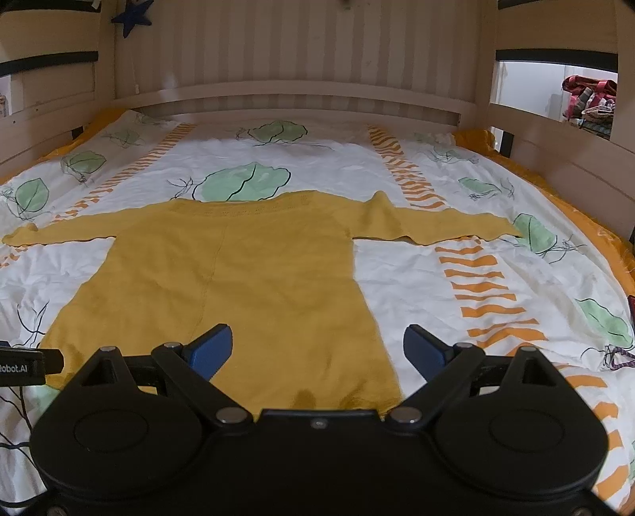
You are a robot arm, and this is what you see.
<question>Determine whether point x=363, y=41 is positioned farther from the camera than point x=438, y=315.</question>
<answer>Yes.</answer>
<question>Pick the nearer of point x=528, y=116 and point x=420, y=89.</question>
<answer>point x=528, y=116</answer>
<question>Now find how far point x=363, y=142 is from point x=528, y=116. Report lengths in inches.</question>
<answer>26.3</answer>
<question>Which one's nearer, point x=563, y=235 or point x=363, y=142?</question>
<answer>point x=563, y=235</answer>
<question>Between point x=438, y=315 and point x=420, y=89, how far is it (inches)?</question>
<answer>50.4</answer>
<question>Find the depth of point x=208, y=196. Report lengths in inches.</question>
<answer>24.2</answer>
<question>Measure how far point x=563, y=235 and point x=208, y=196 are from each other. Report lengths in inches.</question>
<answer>31.1</answer>
